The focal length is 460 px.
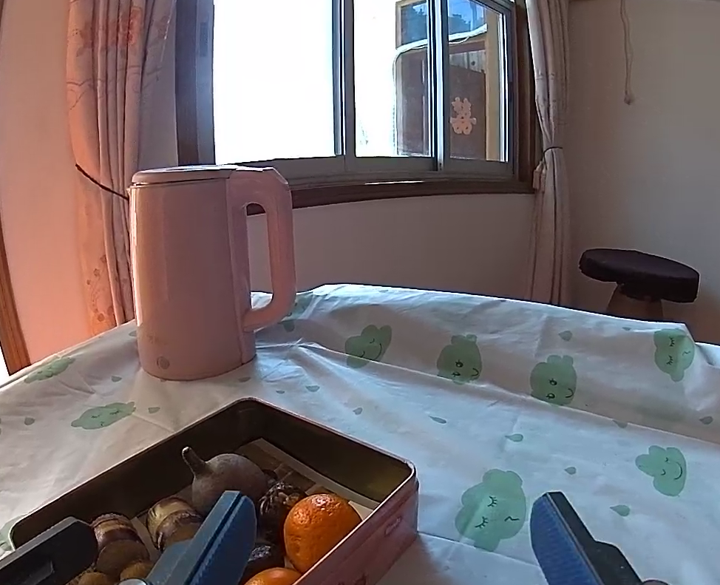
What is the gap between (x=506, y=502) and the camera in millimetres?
249

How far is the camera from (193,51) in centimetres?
103.4

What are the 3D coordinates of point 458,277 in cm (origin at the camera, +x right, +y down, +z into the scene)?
(42.3, -6.9, 193.3)

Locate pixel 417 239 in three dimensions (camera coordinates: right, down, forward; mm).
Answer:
(215, -206, 1722)

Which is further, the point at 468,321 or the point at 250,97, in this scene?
the point at 250,97

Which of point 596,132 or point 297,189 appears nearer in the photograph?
point 297,189

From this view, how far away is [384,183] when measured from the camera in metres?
1.549

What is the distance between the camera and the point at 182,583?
70mm

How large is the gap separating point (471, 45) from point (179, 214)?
203.3cm

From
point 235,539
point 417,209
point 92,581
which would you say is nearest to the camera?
point 235,539

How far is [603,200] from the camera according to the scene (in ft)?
7.221

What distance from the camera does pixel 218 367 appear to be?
452mm

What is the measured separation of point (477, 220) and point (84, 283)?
157.0 cm

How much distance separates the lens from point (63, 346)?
94.2cm

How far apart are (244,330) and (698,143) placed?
2.384 metres

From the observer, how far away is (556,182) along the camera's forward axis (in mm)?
2131

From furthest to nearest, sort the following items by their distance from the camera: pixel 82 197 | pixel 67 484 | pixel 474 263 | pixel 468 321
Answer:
pixel 474 263 > pixel 82 197 > pixel 468 321 > pixel 67 484

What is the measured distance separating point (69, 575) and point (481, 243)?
203.4cm

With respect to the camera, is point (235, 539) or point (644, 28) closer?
point (235, 539)

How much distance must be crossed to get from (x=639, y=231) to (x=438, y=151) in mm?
1190

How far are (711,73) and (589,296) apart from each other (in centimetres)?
145.3

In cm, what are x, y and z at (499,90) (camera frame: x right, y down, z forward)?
(68.0, -106.3, 209.3)

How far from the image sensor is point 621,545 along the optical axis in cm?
20.0
